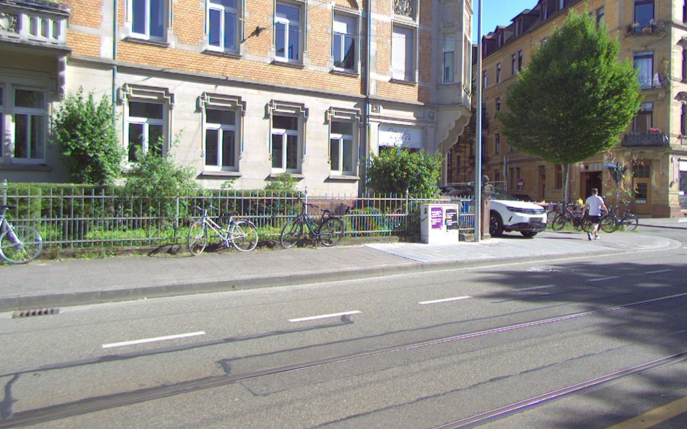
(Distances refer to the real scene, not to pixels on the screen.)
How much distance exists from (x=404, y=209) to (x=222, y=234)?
5.18 m

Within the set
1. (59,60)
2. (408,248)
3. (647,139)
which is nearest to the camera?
(408,248)

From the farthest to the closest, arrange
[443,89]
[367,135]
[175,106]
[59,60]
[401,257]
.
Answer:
1. [443,89]
2. [367,135]
3. [175,106]
4. [59,60]
5. [401,257]

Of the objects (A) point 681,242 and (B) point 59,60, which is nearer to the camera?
(B) point 59,60

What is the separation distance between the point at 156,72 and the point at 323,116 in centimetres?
623

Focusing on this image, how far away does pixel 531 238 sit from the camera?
14257 millimetres

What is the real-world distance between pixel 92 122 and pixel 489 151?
43744 mm

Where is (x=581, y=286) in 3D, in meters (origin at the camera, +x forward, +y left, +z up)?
(7.63, -3.72, -1.07)

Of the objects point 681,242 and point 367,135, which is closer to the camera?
point 681,242

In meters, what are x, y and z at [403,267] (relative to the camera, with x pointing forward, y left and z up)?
(9.76, -1.21, -1.03)

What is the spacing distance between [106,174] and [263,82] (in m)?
6.29

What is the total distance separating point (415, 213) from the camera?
44.4 ft

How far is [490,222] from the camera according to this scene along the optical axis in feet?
52.3

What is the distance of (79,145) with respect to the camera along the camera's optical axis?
42.3 feet

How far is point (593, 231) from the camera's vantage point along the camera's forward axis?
1694 centimetres

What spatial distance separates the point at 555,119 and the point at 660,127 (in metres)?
16.1

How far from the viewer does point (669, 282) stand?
26.7 feet

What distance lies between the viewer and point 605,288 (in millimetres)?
7532

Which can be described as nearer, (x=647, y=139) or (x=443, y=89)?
(x=443, y=89)

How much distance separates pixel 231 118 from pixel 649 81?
95.0 feet

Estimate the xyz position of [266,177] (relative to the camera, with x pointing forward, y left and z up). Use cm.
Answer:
(1731, 280, 130)

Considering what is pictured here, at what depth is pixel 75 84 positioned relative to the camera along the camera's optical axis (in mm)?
13185

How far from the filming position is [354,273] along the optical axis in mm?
9147
